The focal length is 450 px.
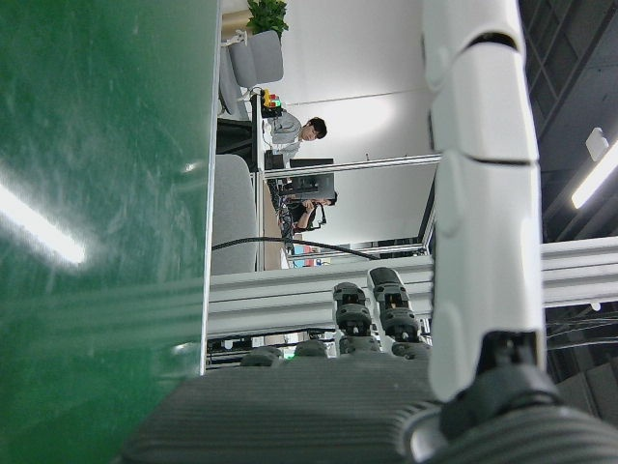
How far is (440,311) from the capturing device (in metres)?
0.072

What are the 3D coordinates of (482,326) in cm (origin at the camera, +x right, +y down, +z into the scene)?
(2.5, 1.3, 6.5)

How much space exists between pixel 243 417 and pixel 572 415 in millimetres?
52

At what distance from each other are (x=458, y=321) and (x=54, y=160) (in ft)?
0.478

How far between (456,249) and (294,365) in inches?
1.78

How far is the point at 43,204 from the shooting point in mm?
146

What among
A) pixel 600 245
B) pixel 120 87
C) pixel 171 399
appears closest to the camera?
pixel 171 399

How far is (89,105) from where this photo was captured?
18.3cm

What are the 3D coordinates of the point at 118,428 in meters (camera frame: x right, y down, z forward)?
(-0.082, 0.082, 0.190)

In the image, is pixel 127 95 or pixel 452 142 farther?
pixel 127 95

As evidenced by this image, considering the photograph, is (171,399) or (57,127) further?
(57,127)

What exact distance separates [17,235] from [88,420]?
7.7cm

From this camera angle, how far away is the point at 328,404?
81mm

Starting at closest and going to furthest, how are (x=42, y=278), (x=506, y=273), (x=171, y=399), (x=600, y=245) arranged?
(x=506, y=273)
(x=171, y=399)
(x=42, y=278)
(x=600, y=245)

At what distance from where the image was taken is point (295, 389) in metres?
0.087

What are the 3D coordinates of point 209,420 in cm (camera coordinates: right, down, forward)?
(-1.8, 3.3, 8.0)

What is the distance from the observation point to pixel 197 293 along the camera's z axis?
32.6 centimetres

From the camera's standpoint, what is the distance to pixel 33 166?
14.2 cm

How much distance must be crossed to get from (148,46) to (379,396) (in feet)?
0.820

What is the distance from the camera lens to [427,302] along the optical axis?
454mm

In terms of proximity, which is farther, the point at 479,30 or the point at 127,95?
the point at 127,95

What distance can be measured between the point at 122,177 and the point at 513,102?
185 mm

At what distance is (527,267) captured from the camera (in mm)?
66
